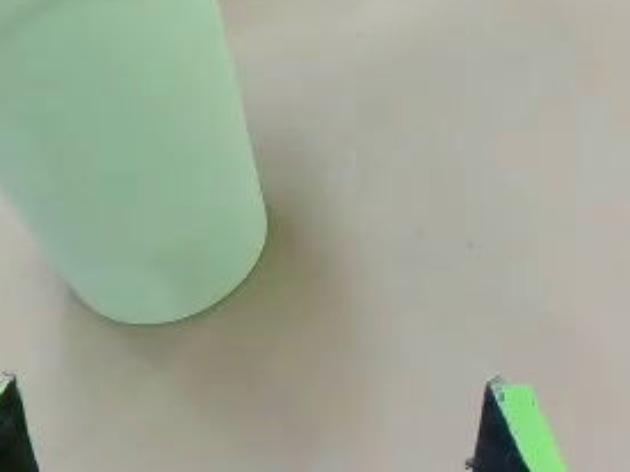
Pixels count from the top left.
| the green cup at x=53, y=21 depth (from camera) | 15.4 centimetres |
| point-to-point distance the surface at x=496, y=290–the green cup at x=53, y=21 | 13.9 centimetres |
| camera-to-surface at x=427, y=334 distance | 22.2 centimetres |
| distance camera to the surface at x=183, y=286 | 23.0 centimetres |
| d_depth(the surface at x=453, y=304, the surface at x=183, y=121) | 3.5 centimetres |
